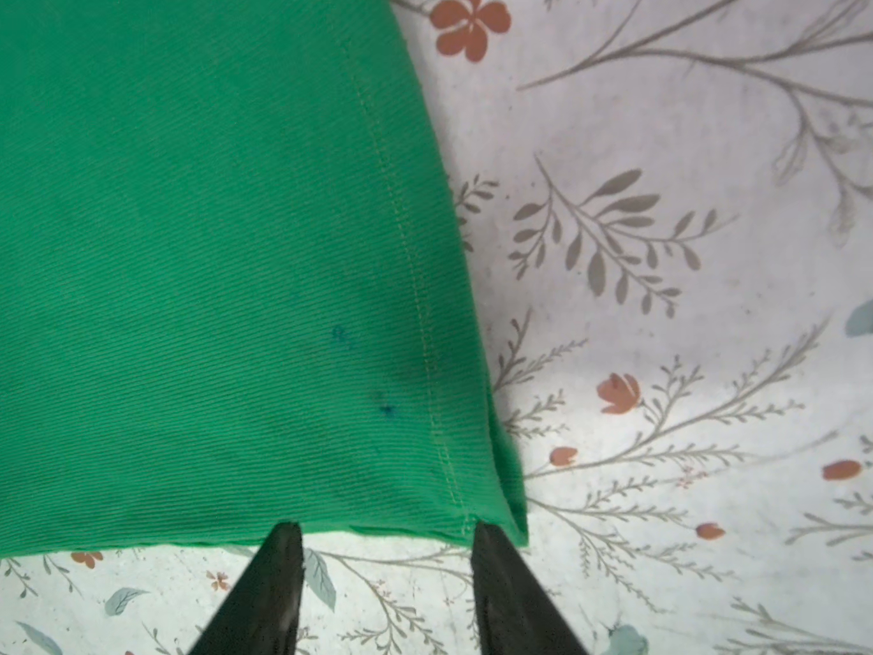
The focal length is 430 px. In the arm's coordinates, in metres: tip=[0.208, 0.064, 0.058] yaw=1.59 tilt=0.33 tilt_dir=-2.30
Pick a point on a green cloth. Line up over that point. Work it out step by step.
Green cloth: pixel (131, 324)
Going straight down, the gripper lands at: (418, 440)
Offset right in the picture ≈ -0.095 m
Offset up in the picture ≈ 0.032 m
Picture right, in the arm's axes = (cos(yaw), sin(yaw)) = (cos(1.59), sin(1.59)) = (-0.019, 1.000)
Picture up, in the arm's axes = (-sin(yaw), cos(yaw)) = (-1.000, -0.019)
Move = offset right × picture right + offset up × picture up = -0.095 × (-0.019, 1.000) + 0.032 × (-1.000, -0.019) = (-0.030, -0.096) m
Goal = tip + move = (0.208, 0.064) + (-0.030, -0.096) = (0.178, -0.032) m
Length of the move = √((-0.030)² + (-0.096)²) = 0.101 m
Lined up already (within 0.02 m)? 0.101 ≥ 0.02, so no
